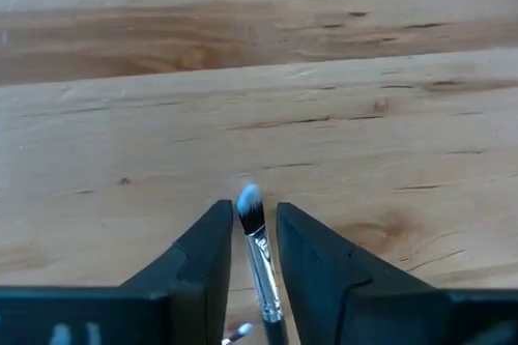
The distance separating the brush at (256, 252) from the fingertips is 0.4 inches.
